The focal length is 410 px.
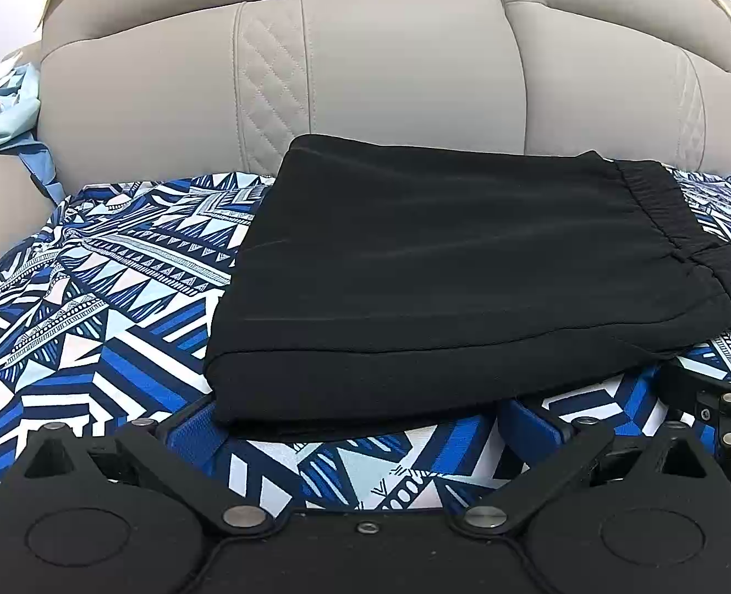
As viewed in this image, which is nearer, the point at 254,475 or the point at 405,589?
the point at 405,589

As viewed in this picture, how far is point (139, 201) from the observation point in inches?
15.95

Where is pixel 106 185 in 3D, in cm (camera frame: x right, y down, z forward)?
(-33.2, -14.3, 43.7)

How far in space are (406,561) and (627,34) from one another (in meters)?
0.733

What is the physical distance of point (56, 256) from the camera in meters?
0.281

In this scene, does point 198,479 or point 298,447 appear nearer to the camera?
point 198,479

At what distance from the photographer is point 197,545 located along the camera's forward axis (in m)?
0.050

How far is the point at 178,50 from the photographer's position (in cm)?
40.0

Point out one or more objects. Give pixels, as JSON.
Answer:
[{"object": "folded black fabric pants", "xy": [458, 281]}]

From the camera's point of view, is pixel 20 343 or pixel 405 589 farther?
pixel 20 343

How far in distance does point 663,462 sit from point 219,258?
0.860 ft

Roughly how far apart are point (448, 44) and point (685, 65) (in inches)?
18.53

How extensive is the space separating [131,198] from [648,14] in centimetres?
82.9

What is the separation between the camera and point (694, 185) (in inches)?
15.48

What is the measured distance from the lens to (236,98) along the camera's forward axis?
42.3 cm

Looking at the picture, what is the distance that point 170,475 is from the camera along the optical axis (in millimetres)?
69

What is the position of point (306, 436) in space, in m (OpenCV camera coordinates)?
(-0.022, 0.052, 0.144)

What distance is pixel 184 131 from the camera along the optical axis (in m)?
0.429
